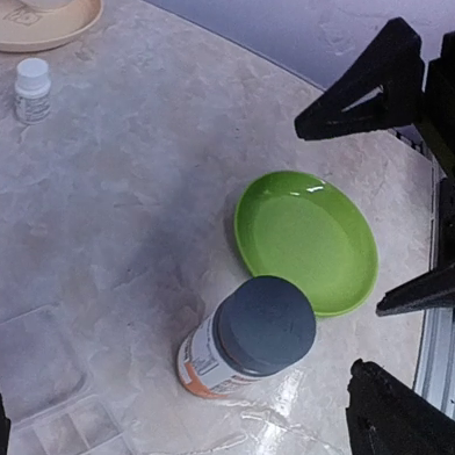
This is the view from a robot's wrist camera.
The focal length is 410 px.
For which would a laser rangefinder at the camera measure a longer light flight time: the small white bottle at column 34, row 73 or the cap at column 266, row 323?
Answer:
the small white bottle
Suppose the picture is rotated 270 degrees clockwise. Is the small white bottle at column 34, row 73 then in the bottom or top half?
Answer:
bottom
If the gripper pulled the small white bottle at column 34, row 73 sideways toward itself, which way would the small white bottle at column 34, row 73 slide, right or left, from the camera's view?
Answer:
right
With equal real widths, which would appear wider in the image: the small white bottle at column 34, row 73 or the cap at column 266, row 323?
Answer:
the cap
